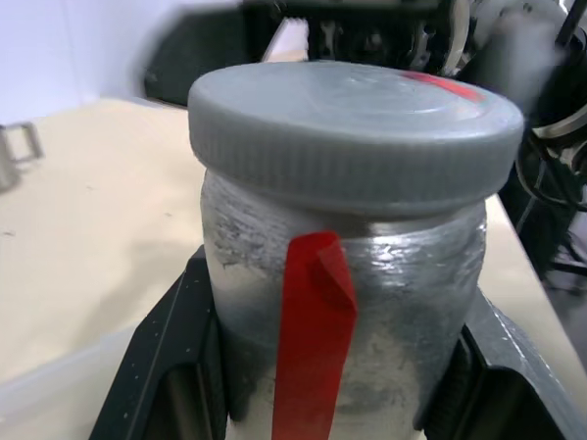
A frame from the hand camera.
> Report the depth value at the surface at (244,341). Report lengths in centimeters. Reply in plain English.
The z-distance from the camera to the surface at (244,341) is 6.1 cm.
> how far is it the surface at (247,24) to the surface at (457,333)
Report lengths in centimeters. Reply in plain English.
The real-world distance between the surface at (247,24) and the surface at (457,333) is approximately 10.7 cm.
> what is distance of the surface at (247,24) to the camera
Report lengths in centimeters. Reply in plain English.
The distance from the camera to the surface at (247,24) is 12.1 cm.
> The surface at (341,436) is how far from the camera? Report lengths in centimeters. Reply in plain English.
The depth of the surface at (341,436) is 6.2 cm.
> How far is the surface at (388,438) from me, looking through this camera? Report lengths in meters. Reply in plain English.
The z-distance from the camera to the surface at (388,438) is 0.065 m.
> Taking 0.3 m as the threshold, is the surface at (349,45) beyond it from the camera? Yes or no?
no
